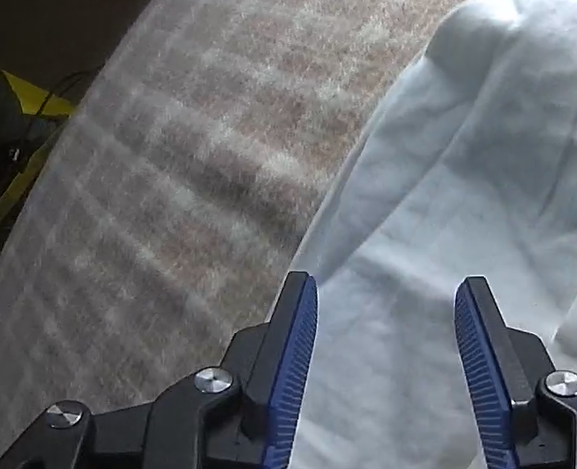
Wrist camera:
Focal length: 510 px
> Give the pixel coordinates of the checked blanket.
column 250, row 13
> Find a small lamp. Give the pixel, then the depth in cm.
small lamp not visible
